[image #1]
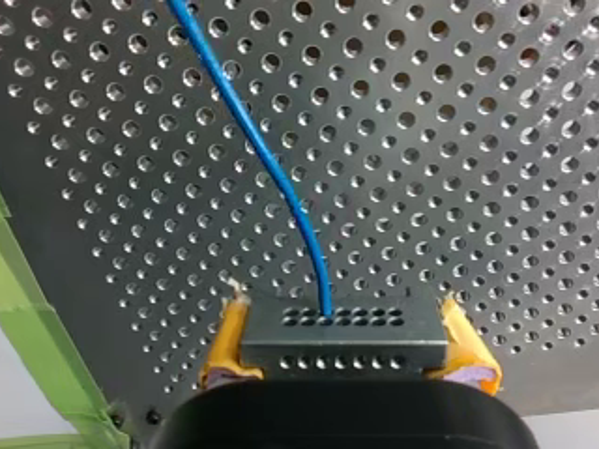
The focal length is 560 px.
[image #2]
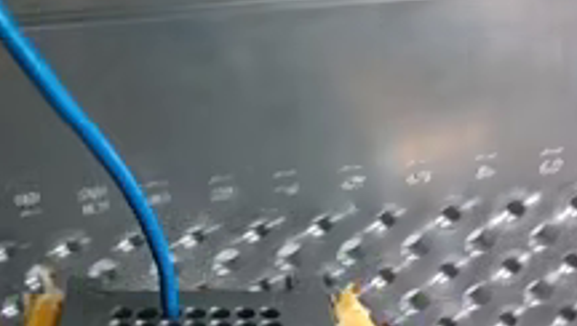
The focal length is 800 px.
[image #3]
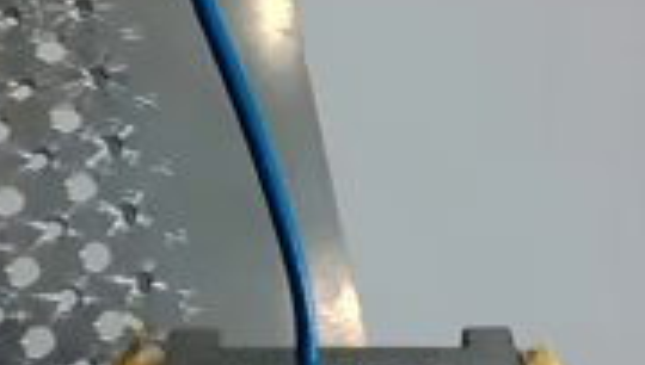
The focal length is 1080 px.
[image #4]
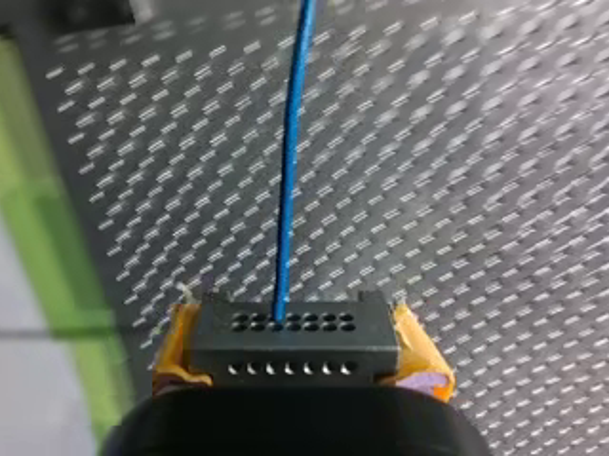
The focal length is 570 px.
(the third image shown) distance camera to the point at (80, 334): 29.9 centimetres.
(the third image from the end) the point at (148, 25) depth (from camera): 22.5 centimetres.
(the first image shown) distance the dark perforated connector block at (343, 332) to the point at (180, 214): 23.1 centimetres.
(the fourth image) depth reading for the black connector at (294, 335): 11.3 centimetres.
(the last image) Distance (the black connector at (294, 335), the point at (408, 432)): 4.0 centimetres.
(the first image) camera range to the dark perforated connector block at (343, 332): 11.1 centimetres.
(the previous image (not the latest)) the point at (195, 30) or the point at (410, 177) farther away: The point at (410, 177).
